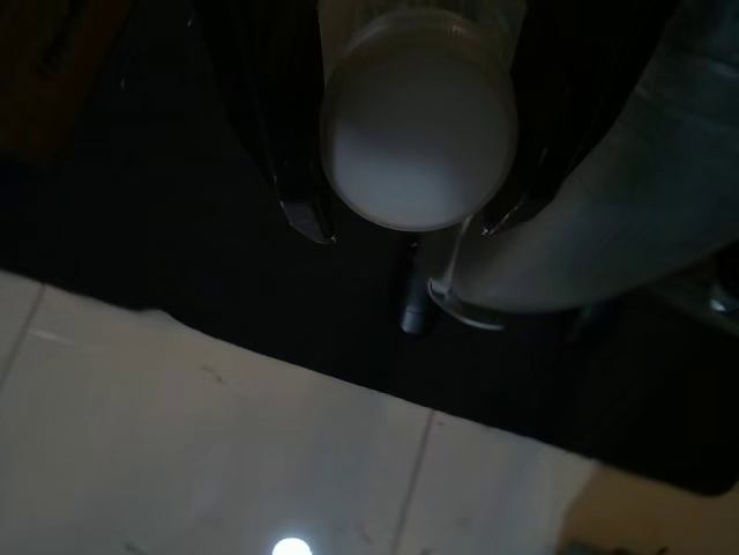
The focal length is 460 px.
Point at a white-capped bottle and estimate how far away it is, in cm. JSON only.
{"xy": [418, 128], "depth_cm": 7.7}
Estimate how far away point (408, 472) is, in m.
0.568
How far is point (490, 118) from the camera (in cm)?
7.6
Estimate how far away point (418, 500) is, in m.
0.568
